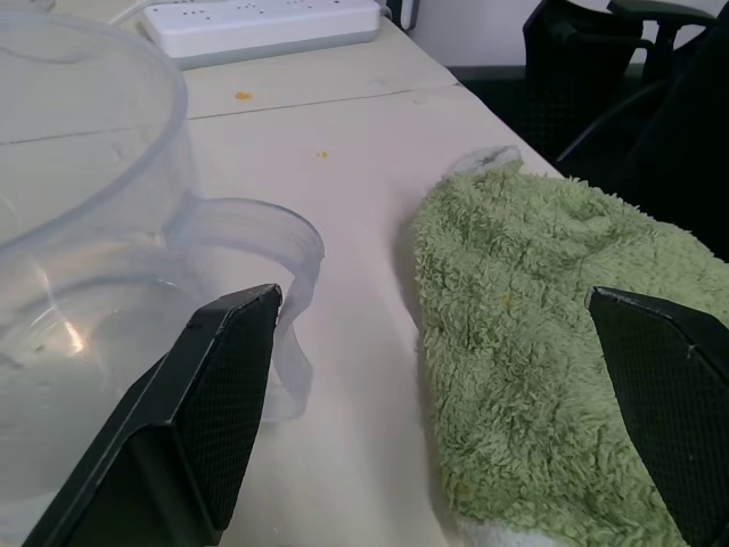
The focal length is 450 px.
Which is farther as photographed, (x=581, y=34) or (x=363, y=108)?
(x=581, y=34)

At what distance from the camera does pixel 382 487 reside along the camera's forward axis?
0.452 ft

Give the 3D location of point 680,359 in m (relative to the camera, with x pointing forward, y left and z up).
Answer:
(0.070, -0.050, -0.013)

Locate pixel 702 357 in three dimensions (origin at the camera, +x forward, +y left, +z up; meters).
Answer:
(0.066, -0.050, -0.012)

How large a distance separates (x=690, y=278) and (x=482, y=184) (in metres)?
0.087

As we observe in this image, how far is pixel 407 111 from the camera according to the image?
1.018 ft

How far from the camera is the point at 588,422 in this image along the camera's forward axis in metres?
0.134

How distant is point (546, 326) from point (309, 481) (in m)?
0.093

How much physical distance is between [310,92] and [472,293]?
211mm

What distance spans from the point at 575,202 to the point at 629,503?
0.395 ft

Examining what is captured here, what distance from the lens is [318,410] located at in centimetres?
15.2

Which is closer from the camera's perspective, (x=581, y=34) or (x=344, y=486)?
(x=344, y=486)

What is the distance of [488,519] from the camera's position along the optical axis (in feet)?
0.392

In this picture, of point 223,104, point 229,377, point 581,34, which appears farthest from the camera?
point 581,34

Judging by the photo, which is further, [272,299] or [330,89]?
[330,89]

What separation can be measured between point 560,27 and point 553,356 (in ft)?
2.574

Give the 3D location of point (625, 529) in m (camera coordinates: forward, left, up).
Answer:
(0.117, -0.069, -0.067)

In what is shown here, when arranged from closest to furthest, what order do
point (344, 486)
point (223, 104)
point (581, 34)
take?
point (344, 486) < point (223, 104) < point (581, 34)

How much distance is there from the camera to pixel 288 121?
0.282 meters

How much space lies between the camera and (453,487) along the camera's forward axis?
0.126 meters

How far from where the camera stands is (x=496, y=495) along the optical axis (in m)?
0.123

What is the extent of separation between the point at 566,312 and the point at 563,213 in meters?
0.051

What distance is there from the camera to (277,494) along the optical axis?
0.134 m
